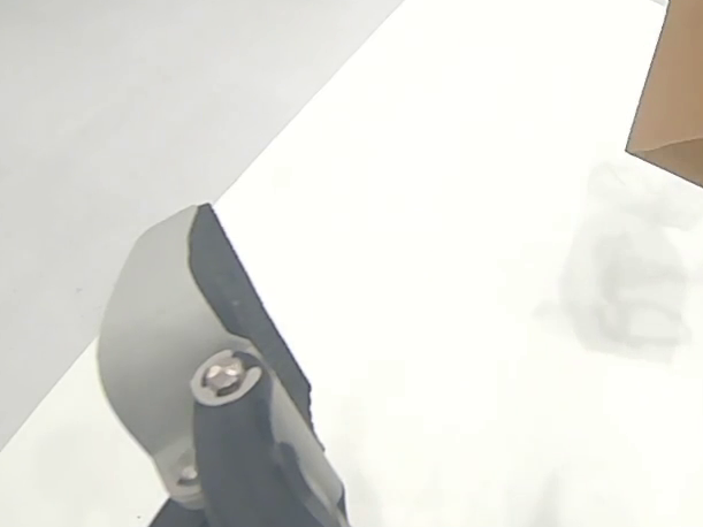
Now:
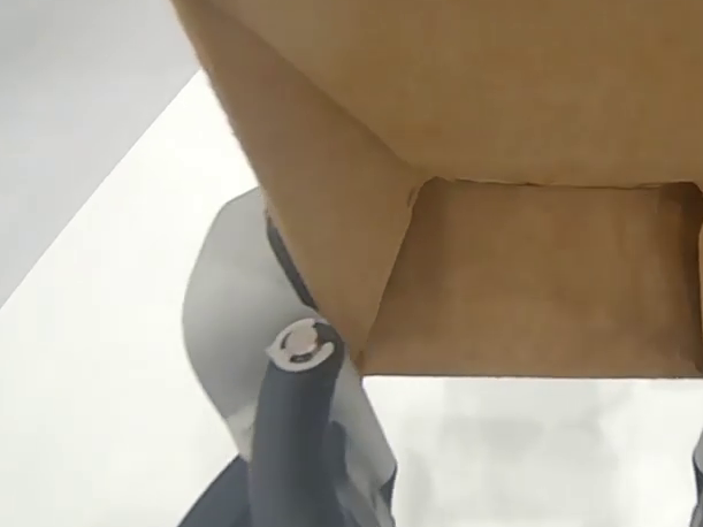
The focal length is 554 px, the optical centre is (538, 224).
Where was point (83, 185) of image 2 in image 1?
[189, 81]
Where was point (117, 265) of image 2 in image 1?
[327, 158]
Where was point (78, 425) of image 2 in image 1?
[303, 259]
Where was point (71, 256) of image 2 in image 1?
[294, 144]
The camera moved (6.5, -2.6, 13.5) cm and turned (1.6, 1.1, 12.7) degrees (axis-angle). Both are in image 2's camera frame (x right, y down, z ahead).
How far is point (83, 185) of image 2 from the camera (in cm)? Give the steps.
Same point in image 1: (189, 81)
Lens distortion: too large to triangulate
Depth: about 109.9 cm
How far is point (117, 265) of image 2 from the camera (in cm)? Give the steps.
Same point in image 1: (327, 158)
Lens distortion: too large to triangulate
Depth: about 33.2 cm
